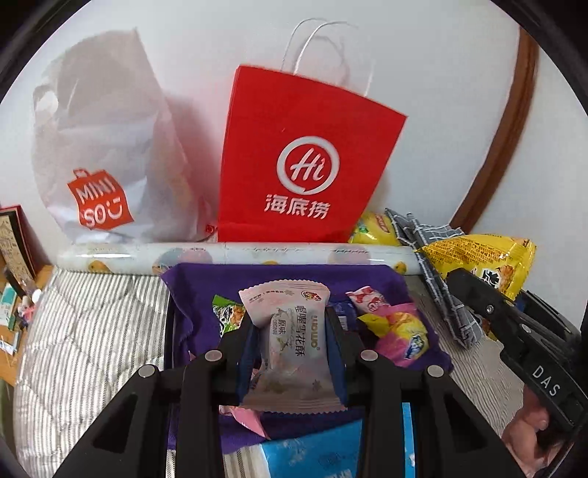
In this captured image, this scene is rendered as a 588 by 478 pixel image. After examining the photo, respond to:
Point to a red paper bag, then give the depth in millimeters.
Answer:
(304, 165), 284 millimeters

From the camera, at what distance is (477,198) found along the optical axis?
490 millimetres

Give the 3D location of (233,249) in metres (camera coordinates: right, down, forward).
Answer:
(-0.075, -0.009, 0.289)

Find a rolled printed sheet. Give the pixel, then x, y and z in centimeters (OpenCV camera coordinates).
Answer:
[235,255], at (-7.1, 0.0, 28.7)

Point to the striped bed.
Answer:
(92,331)

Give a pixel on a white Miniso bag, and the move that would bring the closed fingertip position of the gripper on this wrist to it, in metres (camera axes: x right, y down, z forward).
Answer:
(107, 165), offset (-0.202, -0.134, 0.043)

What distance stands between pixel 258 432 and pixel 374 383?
5.15 inches

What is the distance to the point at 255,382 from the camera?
92mm

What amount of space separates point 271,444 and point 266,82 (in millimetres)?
342

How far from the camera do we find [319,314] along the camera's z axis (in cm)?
10.8

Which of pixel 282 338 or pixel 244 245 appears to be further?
pixel 244 245

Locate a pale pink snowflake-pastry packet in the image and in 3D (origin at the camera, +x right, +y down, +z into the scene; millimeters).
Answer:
(291, 342), at (1, 39, 96)

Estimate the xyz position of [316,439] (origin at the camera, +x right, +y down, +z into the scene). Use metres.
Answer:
(0.020, 0.140, 0.130)

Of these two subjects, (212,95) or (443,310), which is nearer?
(212,95)

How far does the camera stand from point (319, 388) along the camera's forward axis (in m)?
0.093

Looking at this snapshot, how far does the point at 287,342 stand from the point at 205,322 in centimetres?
17.9

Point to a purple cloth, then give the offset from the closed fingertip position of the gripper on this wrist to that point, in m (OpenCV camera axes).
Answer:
[198, 294], offset (-0.114, 0.013, 0.132)

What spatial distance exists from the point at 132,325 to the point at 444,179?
714mm

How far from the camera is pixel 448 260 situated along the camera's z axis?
12.4cm

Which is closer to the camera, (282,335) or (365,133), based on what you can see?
(282,335)

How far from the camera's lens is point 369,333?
26.6cm

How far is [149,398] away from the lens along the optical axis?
51 mm

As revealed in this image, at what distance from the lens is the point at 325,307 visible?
0.115 metres
